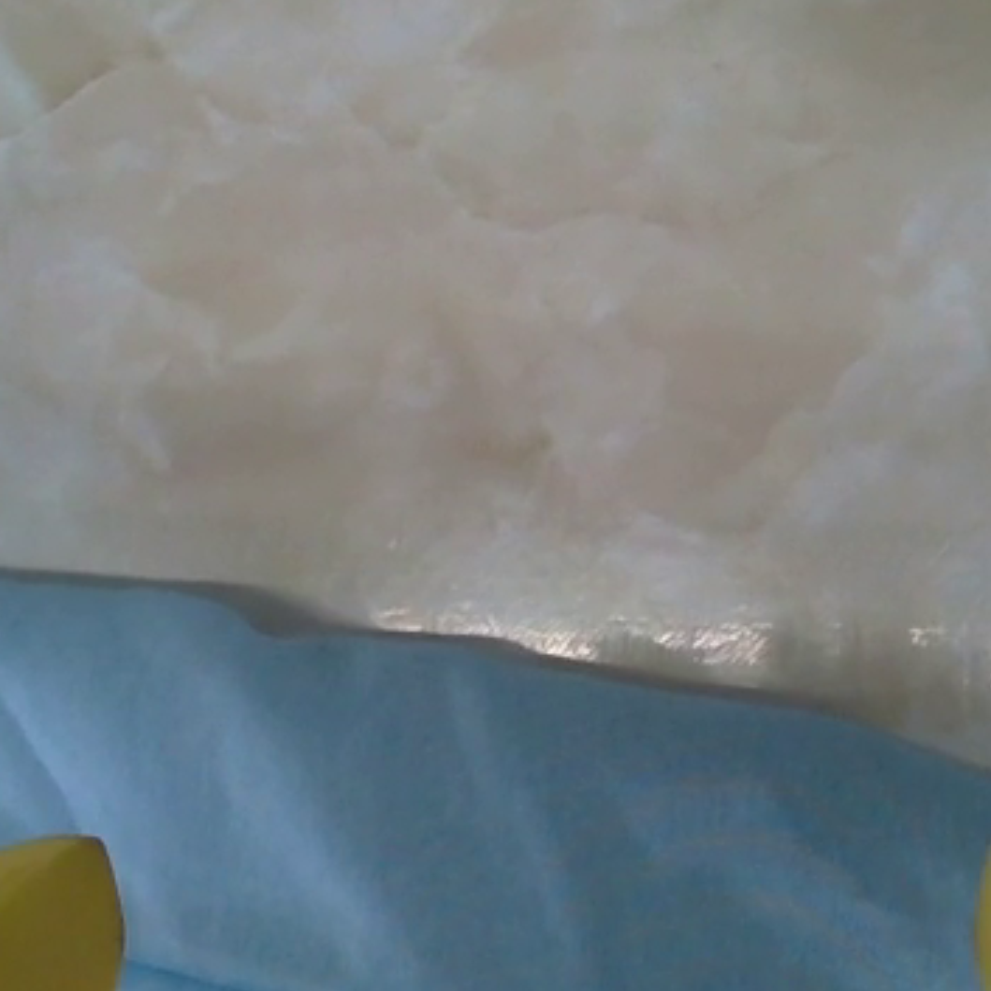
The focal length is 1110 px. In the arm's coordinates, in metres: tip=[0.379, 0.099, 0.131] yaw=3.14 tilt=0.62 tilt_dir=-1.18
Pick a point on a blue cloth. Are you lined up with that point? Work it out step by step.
Blue cloth: pixel (450, 891)
Going straight down, the gripper lands at: (701, 747)
Error right in the image ≈ -0.044 m
Error up in the image ≈ -0.025 m
Image right, in the arm's axes = (cos(yaw), sin(yaw)) = (cos(3.14), sin(3.14)) = (-1.000, 0.002)
Image up, in the arm's axes = (-sin(yaw), cos(yaw)) = (-0.002, -1.000)
Move = error right * image right + error up * image up = -0.044 * (-1.000, 0.002) + (-0.025) * (-0.002, -1.000) = (0.044, 0.025) m
Target = tip + move = (0.379, 0.099) + (0.044, 0.025) = (0.423, 0.124) m
Length of the move = sqrt(0.044^2 + 0.025^2) = 0.051 m
Lined up (within 0.02 m)? 0.051 >= 0.02, so no
